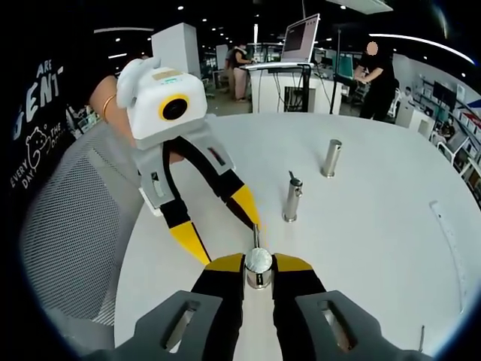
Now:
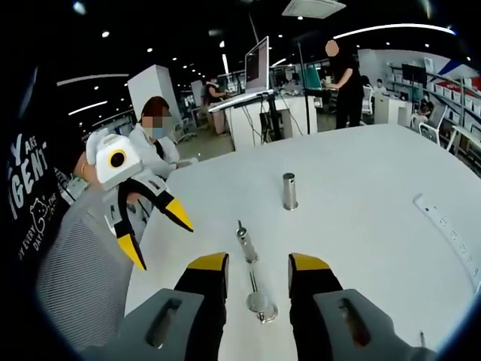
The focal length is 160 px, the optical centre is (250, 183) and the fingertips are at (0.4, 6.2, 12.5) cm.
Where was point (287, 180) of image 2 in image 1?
[334, 146]
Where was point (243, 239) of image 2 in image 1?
[298, 191]
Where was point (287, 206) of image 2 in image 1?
[324, 172]
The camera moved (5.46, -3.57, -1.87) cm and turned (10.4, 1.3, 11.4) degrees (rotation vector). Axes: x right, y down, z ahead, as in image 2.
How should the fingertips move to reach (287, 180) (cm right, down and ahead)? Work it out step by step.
Match in image 1: (334, 146)
Lens distortion: too large to triangulate
Depth ~ 24.3 cm
Right of the camera = (x - centre x) * depth / focal length = (287 - 250) * 24.3 / 160 = 5.6 cm
Down from the camera = (y - centre y) * depth / focal length = (180 - 183) * 24.3 / 160 = -0.5 cm
From the fingertips = (right, down, depth) - fingertips = (5.6, -0.5, 24.3) - (0.4, 6.2, 12.5) = (5.2, -6.7, 11.8) cm
Would closing now pinch that exact spot? no
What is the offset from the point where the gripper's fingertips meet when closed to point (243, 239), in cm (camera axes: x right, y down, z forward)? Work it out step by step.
Match in image 1: (298, 191)
Lens distortion: small
Without the rotation = (298, 191) rotated by (-10.4, -1.3, -11.4) degrees = (299, 211)
Parallax in x = 299 - 243 = 56 px
Pixels from centre = 299 - 250 = 49 px
Depth = (focal length * move right - pixels from centre * move ahead) / parallax = (160 * 5.46 - 49 * (-1.87)) / 56 = (873.6 - (-91.63)) / 56 = 965.23 / 56 = 17.2 cm
Right of the camera ~ -0.8 cm
Down from the camera ~ 6.3 cm
From the fingertips = (right, down, depth) - fingertips = (-0.8, 6.3, 17.2) - (0.4, 6.2, 12.5) = (-1.2, 0.1, 4.7) cm
Would closing now pinch that exact spot? no
